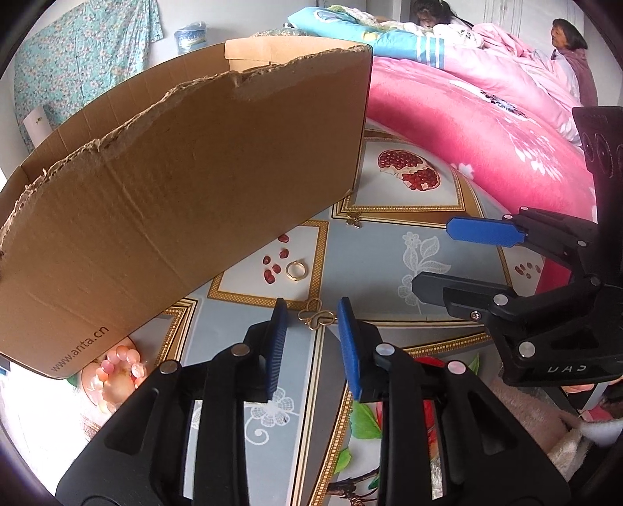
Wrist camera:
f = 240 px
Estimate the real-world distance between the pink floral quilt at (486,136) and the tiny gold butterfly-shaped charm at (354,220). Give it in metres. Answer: 0.231 metres
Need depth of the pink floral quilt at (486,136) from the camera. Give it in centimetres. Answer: 22.0 centimetres
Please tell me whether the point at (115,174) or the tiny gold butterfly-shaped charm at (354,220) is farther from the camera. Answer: the tiny gold butterfly-shaped charm at (354,220)
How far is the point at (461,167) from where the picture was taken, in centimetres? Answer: 25.2 centimetres
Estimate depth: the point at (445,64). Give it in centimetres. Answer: 41.9 centimetres
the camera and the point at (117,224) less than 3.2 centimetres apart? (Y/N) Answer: N
